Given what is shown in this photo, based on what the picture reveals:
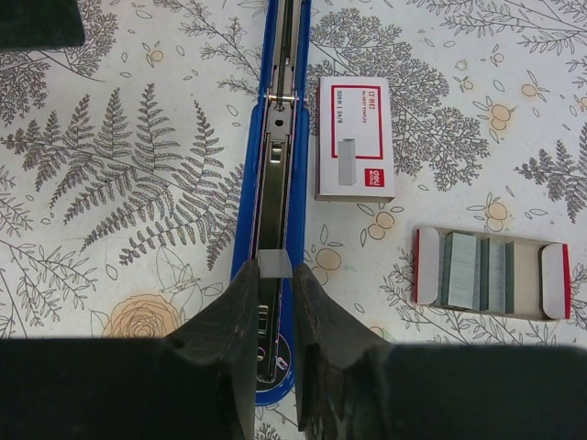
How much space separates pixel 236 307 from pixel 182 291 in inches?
4.18

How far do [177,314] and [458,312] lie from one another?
13.8 cm

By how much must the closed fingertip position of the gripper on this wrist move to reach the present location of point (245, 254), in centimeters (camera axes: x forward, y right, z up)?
(4.3, -1.7, 0.3)

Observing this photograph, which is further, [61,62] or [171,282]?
[61,62]

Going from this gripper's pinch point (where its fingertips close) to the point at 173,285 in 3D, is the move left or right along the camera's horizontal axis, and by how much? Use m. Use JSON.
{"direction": "left", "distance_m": 0.054}

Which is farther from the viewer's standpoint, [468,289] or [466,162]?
[466,162]

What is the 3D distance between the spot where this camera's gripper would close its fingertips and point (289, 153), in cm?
6.4

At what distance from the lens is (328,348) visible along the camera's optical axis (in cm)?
7.2

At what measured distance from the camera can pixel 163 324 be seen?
0.190 m

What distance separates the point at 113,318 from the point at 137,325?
0.013 meters

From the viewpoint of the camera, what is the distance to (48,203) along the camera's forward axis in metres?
0.204

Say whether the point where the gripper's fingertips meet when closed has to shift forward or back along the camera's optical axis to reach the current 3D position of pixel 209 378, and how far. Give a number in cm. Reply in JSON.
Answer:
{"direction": "back", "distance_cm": 10.5}

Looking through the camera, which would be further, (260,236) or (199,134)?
(199,134)

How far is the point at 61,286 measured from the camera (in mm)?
193

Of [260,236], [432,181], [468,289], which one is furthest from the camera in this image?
[432,181]

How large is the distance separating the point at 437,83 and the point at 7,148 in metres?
0.246

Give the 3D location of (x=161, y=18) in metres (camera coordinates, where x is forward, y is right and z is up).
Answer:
(0.239, -0.081, 0.123)

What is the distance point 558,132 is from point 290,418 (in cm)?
21.2

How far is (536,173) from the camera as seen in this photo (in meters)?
0.221

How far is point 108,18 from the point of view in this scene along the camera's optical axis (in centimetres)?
23.8

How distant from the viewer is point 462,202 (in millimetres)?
214

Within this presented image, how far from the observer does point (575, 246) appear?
0.690 feet

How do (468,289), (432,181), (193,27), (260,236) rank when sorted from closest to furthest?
1. (260,236)
2. (468,289)
3. (432,181)
4. (193,27)

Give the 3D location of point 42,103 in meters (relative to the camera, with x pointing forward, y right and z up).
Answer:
(0.220, -0.144, 0.067)

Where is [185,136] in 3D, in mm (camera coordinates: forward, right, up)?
(218, -60, 46)

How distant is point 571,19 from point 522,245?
0.502ft

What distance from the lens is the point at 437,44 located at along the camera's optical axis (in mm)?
242
